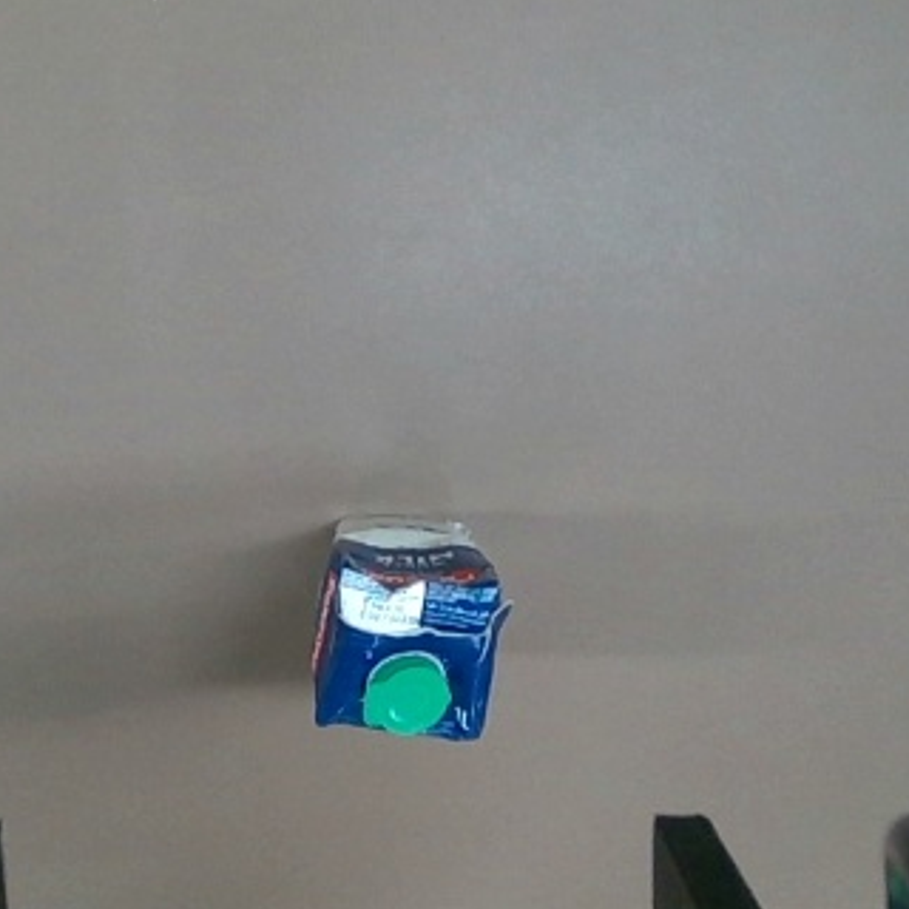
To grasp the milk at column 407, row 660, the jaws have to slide right.
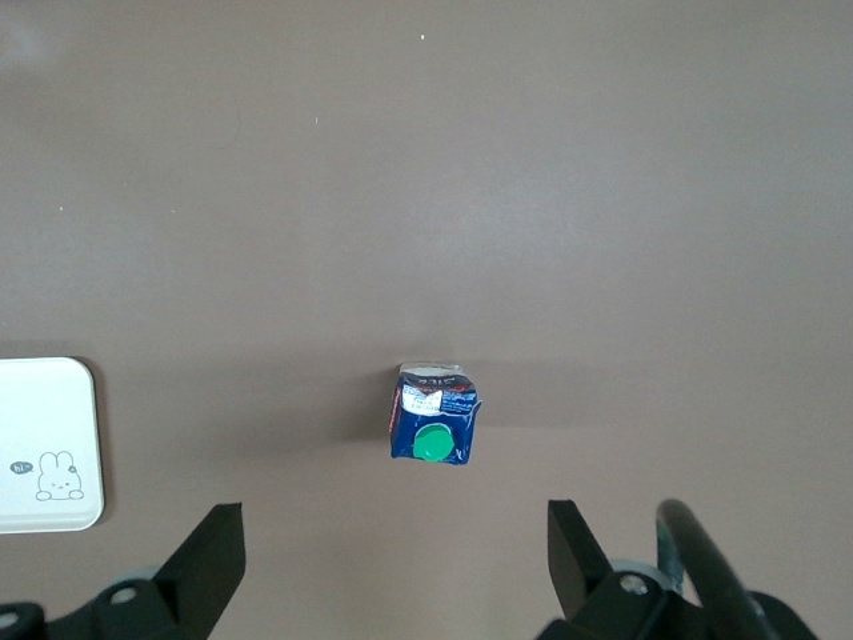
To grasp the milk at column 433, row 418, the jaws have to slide right.
